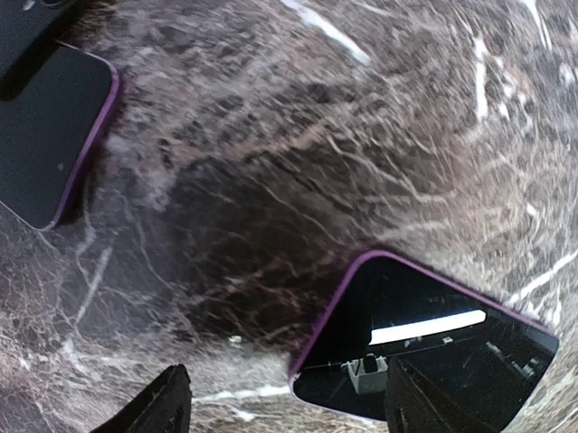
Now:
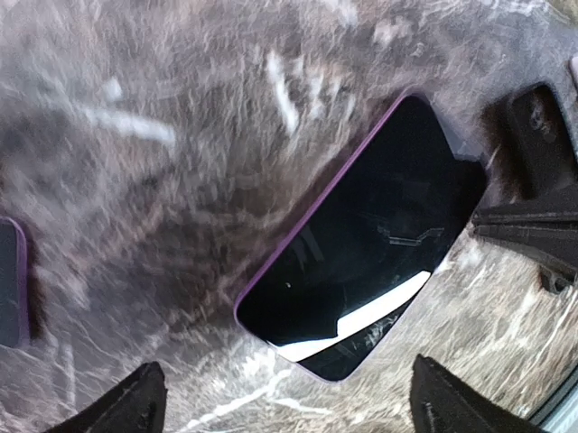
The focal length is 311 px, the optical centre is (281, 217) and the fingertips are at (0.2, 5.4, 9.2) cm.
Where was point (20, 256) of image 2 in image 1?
[100, 114]
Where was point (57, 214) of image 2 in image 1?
[175, 81]
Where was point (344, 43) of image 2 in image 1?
[537, 65]
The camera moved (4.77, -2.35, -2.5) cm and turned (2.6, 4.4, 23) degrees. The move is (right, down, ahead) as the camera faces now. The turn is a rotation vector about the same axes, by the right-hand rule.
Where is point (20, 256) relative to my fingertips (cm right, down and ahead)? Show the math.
Same point in image 1: (100, 114)
Lens distortion: too large to triangulate
Depth ≈ 11.6 cm
Right of the camera ≈ -13.1 cm
Down from the camera ≈ 1.9 cm
From the fingertips = (right, down, depth) − fingertips = (-13.1, 1.9, 11.6) − (0.2, 5.4, 9.2) = (-13.3, -3.5, 2.4) cm
Between the fingers? no
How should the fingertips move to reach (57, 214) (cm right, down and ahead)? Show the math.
Same point in image 1: (175, 81)
Lens distortion: too large to triangulate
Depth ≈ 12.4 cm
Right of the camera ≈ -10.9 cm
Down from the camera ≈ -0.2 cm
From the fingertips = (right, down, depth) − fingertips = (-10.9, -0.2, 12.4) − (0.2, 5.4, 9.2) = (-11.1, -5.6, 3.2) cm
Between the fingers? no
